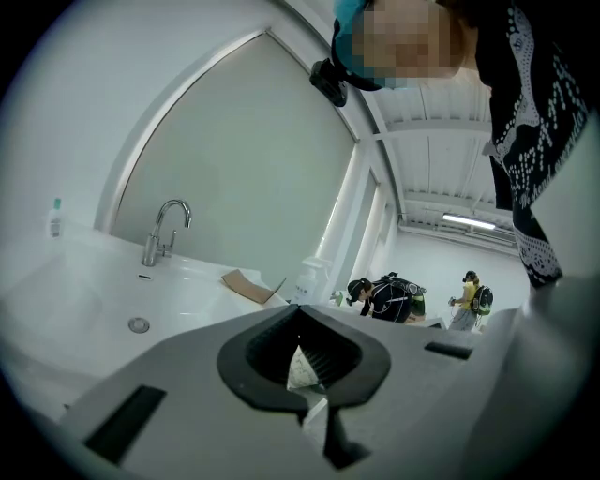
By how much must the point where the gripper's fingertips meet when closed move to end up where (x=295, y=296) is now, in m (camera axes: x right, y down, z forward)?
(-0.012, 0.131, 0.284)

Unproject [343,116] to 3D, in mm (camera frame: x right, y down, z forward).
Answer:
(565, -1433, 1368)

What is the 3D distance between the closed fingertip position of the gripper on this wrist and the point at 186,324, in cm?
44.4

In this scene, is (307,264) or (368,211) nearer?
(307,264)

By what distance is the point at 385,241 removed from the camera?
10.101 feet

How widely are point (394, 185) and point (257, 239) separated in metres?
3.328

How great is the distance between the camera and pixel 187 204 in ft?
1.231

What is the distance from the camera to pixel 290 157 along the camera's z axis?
101.6 cm

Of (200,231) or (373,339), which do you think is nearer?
(373,339)

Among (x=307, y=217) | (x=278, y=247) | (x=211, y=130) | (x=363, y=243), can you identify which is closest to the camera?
(x=211, y=130)

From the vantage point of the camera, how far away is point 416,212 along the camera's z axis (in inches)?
125.28

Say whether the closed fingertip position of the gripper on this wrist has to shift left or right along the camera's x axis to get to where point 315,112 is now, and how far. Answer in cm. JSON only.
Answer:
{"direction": "right", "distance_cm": 16.6}

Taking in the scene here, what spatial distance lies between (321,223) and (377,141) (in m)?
1.749

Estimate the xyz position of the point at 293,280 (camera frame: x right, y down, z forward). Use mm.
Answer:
(-32, 467, 1368)

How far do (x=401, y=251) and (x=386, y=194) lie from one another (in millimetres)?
1932

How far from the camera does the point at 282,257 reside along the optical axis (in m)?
1.193

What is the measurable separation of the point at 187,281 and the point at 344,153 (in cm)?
190.9

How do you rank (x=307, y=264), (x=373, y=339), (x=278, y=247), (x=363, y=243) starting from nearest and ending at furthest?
1. (x=373, y=339)
2. (x=307, y=264)
3. (x=278, y=247)
4. (x=363, y=243)

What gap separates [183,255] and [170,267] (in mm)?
261

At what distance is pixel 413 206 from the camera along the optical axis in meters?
3.013

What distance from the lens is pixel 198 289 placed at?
1.428 feet

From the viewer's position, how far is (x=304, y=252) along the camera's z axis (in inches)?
54.32

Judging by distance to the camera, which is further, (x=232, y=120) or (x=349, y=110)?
(x=349, y=110)

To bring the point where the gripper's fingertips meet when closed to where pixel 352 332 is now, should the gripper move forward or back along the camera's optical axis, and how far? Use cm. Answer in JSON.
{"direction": "back", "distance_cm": 5.2}

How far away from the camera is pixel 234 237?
0.852 metres

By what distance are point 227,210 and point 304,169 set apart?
2.401 ft

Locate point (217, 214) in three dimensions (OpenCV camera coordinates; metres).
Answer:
(-0.456, -0.116, 0.746)
